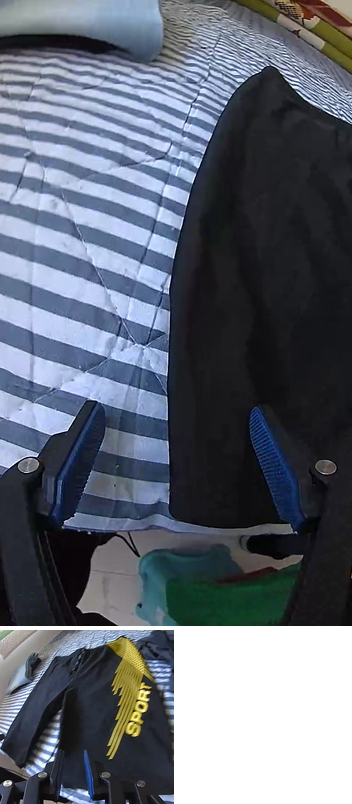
The camera is separated from pixel [33, 713] by 36.4 cm.
Pixel [9, 750] appears at a camera distance of 31.9 cm.
Relative to the camera, pixel [19, 682] sits at a depth of 52.9 cm.
In the real scene, pixel [33, 713] and pixel [35, 732] are separated by 11.9 cm, point to point.
The depth of pixel [8, 786] is 4.9 cm.
